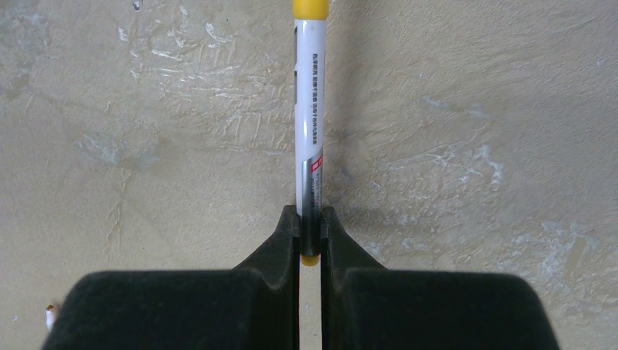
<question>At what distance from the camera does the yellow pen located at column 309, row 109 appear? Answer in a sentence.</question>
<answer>From where the picture was taken, the yellow pen located at column 309, row 109 is about 4.2 in away.</answer>
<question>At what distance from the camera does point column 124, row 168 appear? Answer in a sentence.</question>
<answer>From where the picture was taken, point column 124, row 168 is about 6.2 in away.</answer>
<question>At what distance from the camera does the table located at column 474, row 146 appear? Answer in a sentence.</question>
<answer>From where the picture was taken, the table located at column 474, row 146 is about 5.2 in away.</answer>
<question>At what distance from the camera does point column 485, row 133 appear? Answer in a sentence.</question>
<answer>From where the picture was taken, point column 485, row 133 is about 5.1 in away.</answer>
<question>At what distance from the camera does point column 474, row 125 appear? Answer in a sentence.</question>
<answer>From where the picture was taken, point column 474, row 125 is about 5.1 in away.</answer>
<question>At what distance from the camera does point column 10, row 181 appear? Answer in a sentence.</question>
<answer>From where the picture was taken, point column 10, row 181 is about 6.6 in away.</answer>
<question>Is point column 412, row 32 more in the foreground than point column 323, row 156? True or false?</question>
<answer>True.</answer>
